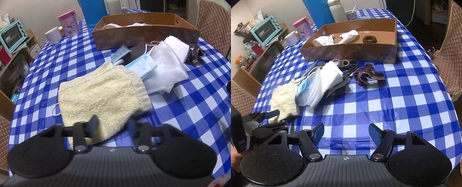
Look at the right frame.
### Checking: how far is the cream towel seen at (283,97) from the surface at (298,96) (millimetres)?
It comes to 67 mm.

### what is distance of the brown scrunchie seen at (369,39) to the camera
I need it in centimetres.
Depth: 35.5 cm.

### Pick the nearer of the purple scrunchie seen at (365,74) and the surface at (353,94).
Pretty sure it's the purple scrunchie seen at (365,74).

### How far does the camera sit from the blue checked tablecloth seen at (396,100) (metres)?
0.219 m, roughly.

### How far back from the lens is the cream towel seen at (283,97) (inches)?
Depth: 10.9 in.

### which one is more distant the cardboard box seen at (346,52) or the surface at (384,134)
It's the cardboard box seen at (346,52).

